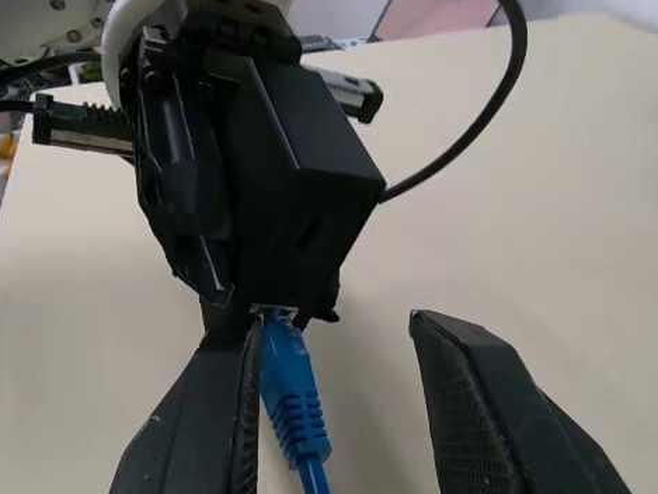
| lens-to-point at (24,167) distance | 45.8 cm |
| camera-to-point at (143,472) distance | 6.0 cm |
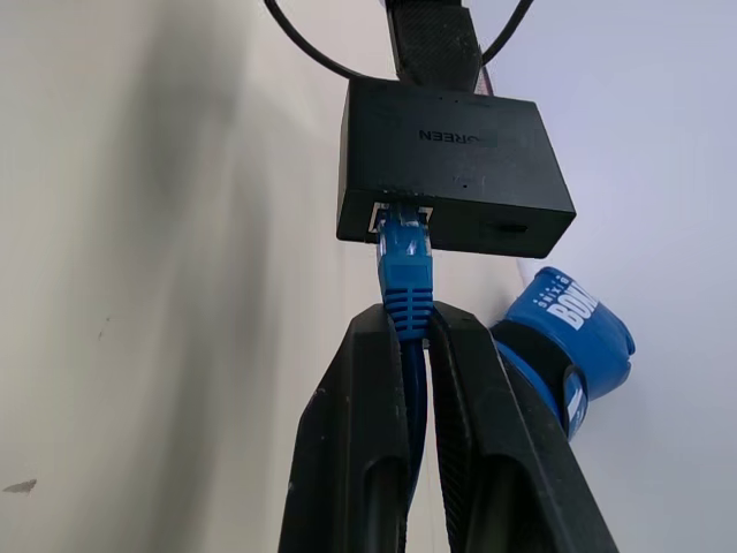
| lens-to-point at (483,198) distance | 10.3 cm |
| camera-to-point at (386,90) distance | 12.3 cm |
